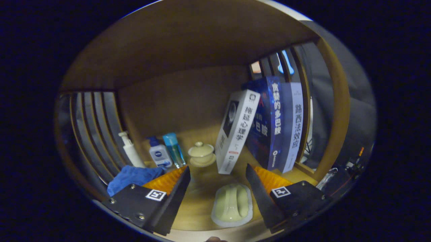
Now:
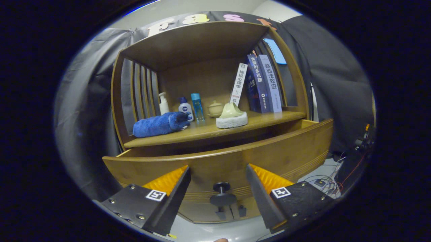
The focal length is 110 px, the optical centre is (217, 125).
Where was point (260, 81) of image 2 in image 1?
[277, 132]
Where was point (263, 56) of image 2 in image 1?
[295, 87]
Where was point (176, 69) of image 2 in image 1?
[141, 84]
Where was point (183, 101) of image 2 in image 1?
[154, 144]
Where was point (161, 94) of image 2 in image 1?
[123, 134]
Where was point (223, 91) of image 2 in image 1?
[210, 121]
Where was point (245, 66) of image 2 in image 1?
[257, 97]
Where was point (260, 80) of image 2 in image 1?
[278, 131]
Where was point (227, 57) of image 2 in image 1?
[219, 65]
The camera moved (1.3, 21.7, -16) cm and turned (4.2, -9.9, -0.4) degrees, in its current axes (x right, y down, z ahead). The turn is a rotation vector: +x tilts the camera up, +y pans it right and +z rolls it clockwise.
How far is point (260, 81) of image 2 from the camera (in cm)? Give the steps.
In image 1: (277, 132)
Lens distortion: too large to triangulate
Depth by eye: about 34.9 cm
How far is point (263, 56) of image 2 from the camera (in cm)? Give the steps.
In image 1: (295, 87)
Lens distortion: too large to triangulate
Depth by eye: about 30.3 cm
